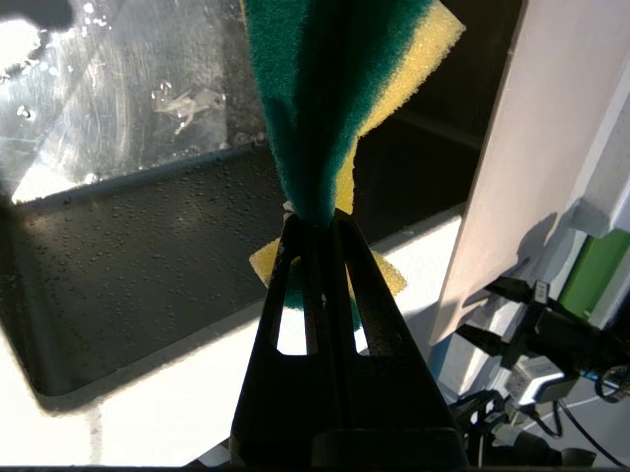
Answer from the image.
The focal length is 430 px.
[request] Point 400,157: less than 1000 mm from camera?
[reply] Yes.
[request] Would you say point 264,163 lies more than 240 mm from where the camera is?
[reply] Yes.
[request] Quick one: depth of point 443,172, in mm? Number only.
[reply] 468
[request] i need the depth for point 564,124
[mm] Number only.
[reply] 432
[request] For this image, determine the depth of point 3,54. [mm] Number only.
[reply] 288
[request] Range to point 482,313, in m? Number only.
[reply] 0.527
